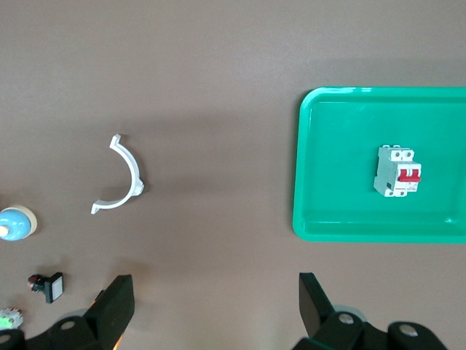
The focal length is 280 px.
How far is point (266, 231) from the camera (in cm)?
52.9
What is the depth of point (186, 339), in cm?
60.9
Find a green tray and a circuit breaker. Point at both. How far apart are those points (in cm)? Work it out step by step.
Green tray: pixel (345, 122), depth ≈ 46.7 cm
Circuit breaker: pixel (398, 173), depth ≈ 42.1 cm
Offset in the image plane ≈ 10.6 cm
Depth offset = 46.7 - 42.1 = 4.6 cm
Distance = √(offset in the image plane² + depth offset²) = √(10.6² + 4.6²) = 11.6 cm
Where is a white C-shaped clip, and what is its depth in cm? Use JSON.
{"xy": [136, 187], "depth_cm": 49.1}
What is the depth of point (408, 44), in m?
0.431
